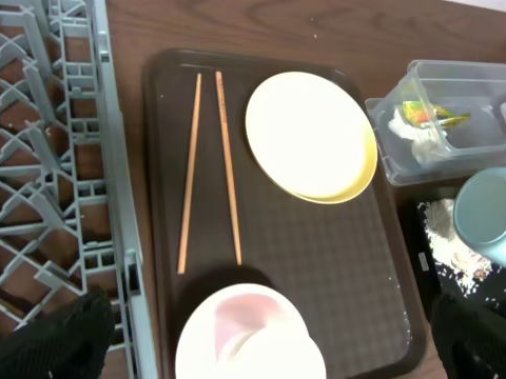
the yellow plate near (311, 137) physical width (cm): 18.7
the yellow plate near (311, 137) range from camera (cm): 45.2
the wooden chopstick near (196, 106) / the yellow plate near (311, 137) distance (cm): 15.2
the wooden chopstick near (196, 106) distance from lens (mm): 408
